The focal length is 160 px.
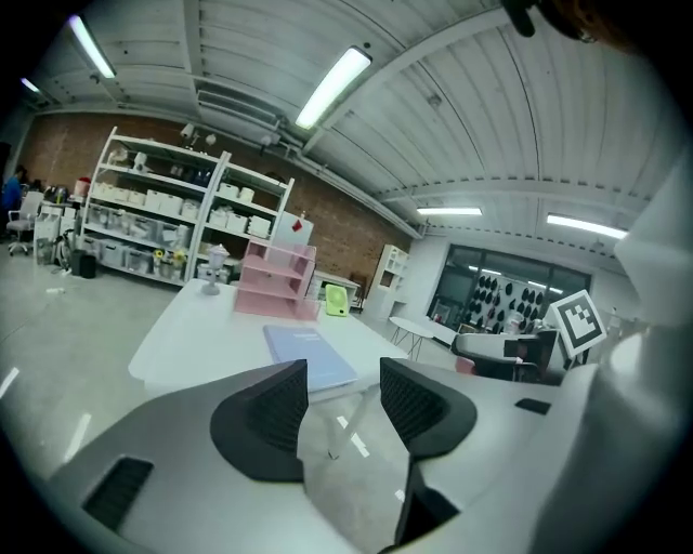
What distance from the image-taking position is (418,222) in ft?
14.129

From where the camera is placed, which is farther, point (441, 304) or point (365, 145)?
point (441, 304)

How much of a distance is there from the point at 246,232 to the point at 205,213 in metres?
0.608

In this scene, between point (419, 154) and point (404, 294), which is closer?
point (419, 154)

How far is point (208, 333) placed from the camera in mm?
326

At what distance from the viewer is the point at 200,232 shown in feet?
5.462

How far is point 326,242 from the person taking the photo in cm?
335.2

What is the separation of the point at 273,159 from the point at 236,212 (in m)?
1.180

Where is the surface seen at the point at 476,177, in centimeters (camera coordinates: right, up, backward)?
(194.9, 148.5, -179.2)

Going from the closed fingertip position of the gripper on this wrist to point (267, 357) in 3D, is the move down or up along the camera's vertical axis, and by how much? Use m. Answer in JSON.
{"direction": "down", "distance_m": 0.134}

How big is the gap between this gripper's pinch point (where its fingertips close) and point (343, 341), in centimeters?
48.9

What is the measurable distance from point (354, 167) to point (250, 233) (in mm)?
2242

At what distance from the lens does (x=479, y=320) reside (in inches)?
124.00

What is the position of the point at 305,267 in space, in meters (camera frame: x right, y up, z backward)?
(-0.145, 0.040, -0.603)

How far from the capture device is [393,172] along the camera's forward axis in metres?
2.576

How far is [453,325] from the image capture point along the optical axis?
3.583 m

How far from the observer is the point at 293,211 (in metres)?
2.852

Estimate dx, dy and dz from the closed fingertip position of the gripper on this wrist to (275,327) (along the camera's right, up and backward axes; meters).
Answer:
(-0.221, -0.098, -0.363)

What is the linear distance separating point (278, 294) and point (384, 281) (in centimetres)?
406.9

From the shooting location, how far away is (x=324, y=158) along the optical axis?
272.6 centimetres

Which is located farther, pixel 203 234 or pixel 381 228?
pixel 381 228

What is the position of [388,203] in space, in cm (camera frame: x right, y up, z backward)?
(108.4, 185.9, -379.1)

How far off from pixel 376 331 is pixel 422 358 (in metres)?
1.026

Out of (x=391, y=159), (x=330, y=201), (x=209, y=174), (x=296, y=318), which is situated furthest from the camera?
(x=330, y=201)

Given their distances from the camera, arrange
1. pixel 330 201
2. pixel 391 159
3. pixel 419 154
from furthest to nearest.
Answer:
pixel 330 201 > pixel 391 159 > pixel 419 154

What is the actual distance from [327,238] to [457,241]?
133.45 inches

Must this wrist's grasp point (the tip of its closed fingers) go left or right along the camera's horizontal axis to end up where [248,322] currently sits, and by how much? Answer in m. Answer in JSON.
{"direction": "left", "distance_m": 0.305}
